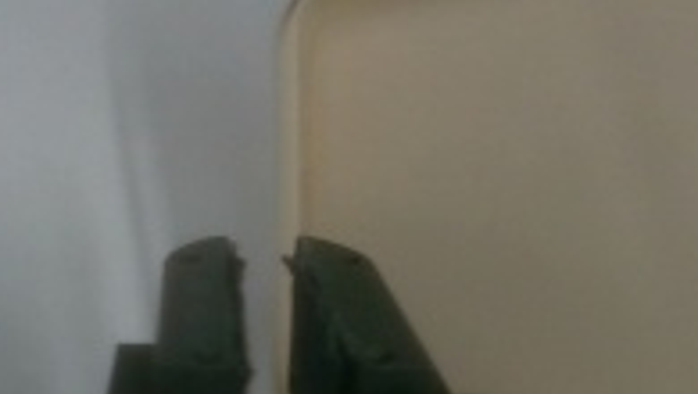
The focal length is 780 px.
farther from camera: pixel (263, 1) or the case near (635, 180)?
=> Pixel (263, 1).
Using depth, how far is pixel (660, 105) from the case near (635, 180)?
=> 0.012 metres.
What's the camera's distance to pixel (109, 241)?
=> 0.157 metres.
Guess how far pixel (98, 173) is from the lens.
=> 0.161 metres.
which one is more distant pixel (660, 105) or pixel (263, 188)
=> Pixel (263, 188).
